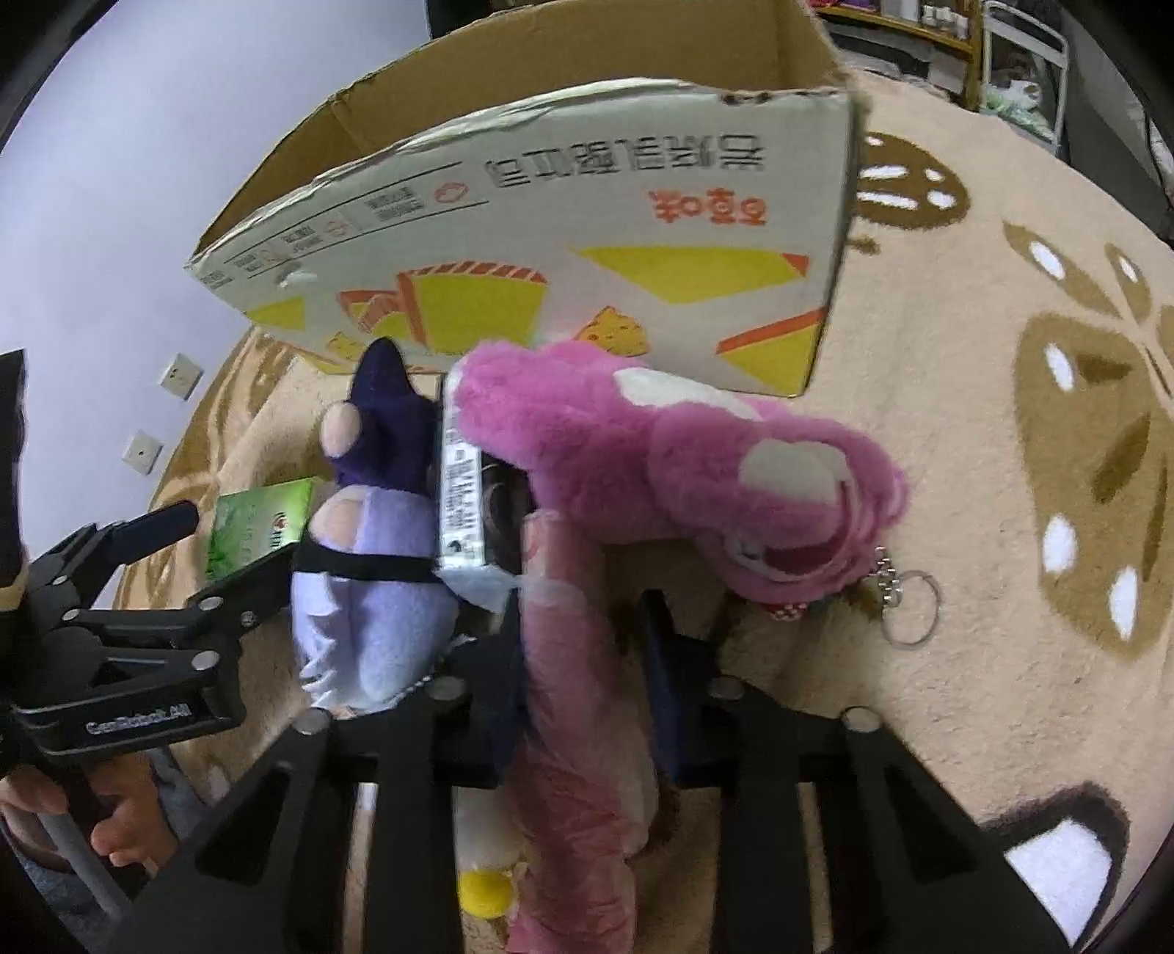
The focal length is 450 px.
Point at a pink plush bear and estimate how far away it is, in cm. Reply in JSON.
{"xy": [789, 501], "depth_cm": 7.5}
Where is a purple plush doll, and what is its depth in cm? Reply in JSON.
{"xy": [365, 641], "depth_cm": 9.6}
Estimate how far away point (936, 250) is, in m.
0.143
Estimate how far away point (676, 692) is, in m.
0.074
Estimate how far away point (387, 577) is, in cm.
10.1
